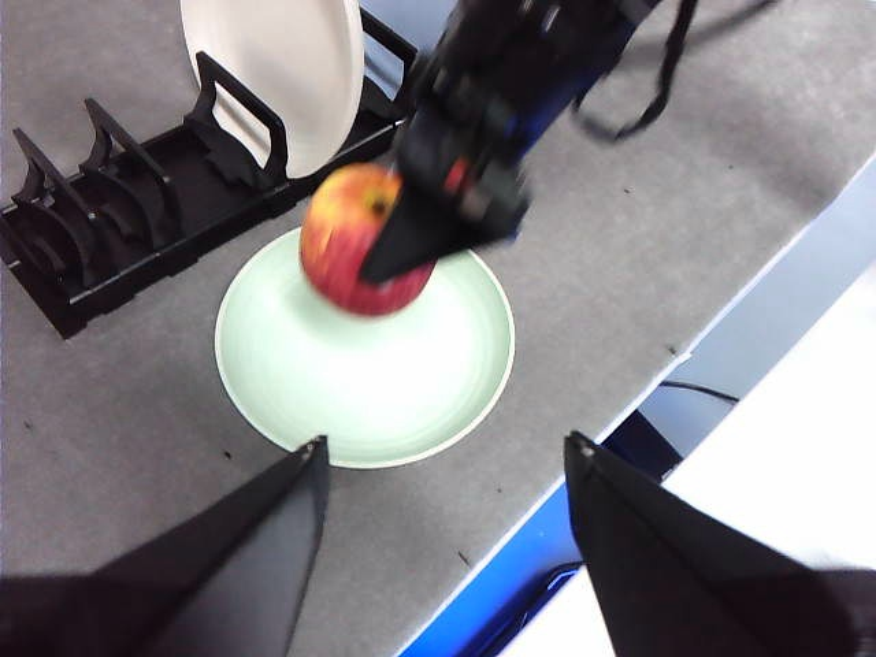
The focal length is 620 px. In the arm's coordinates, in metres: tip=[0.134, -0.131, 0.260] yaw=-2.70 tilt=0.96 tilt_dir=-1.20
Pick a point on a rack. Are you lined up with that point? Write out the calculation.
Rack: at (138, 207)
Going straight down, the gripper lands at: (409, 641)
Gap right in the picture ≈ -0.208 m
Gap up in the picture ≈ 0.282 m
Picture right, in the arm's axes = (cos(yaw), sin(yaw)) = (cos(-2.70), sin(-2.70)) = (-0.904, -0.427)
Picture up, in the arm's axes = (-sin(yaw), cos(yaw)) = (0.427, -0.904)
Move = gap right · picture right + gap up · picture up = -0.208 · (-0.904, -0.427) + 0.282 · (0.427, -0.904) = (0.308, -0.166) m
New position = tip + move = (0.134, -0.131) + (0.308, -0.166) = (0.442, -0.297) m
Distance to move = √(0.308² + (-0.166)²) = 0.350 m
Lined up (within 0.02 m)? 0.350 ≥ 0.02, so no
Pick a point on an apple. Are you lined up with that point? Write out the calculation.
Apple: at (359, 247)
Going straight down, the gripper lands at: (409, 641)
Gap right in the picture ≈ -0.033 m
Gap up in the picture ≈ 0.146 m
Picture right, in the arm's axes = (cos(yaw), sin(yaw)) = (cos(-2.70), sin(-2.70)) = (-0.904, -0.427)
Picture up, in the arm's axes = (-sin(yaw), cos(yaw)) = (0.427, -0.904)
Move = gap right · picture right + gap up · picture up = -0.033 · (-0.904, -0.427) + 0.146 · (0.427, -0.904) = (0.092, -0.118) m
New position = tip + move = (0.134, -0.131) + (0.092, -0.118) = (0.226, -0.249) m
Distance to move = √(0.092² + (-0.118)²) = 0.150 m
Lined up (within 0.02 m)? 0.150 ≥ 0.02, so no
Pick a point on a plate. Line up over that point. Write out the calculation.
Plate: at (363, 349)
Going straight down, the gripper lands at: (409, 641)
Gap right in the picture ≈ -0.038 m
Gap up in the picture ≈ 0.183 m
Picture right, in the arm's axes = (cos(yaw), sin(yaw)) = (cos(-2.70), sin(-2.70)) = (-0.904, -0.427)
Picture up, in the arm's axes = (-sin(yaw), cos(yaw)) = (0.427, -0.904)
Move = gap right · picture right + gap up · picture up = -0.038 · (-0.904, -0.427) + 0.183 · (0.427, -0.904) = (0.112, -0.149) m
New position = tip + move = (0.134, -0.131) + (0.112, -0.149) = (0.246, -0.280) m
Distance to move = √(0.112² + (-0.149)²) = 0.186 m
Lined up before moving (within 0.02 m)? 0.186 ≥ 0.02, so no
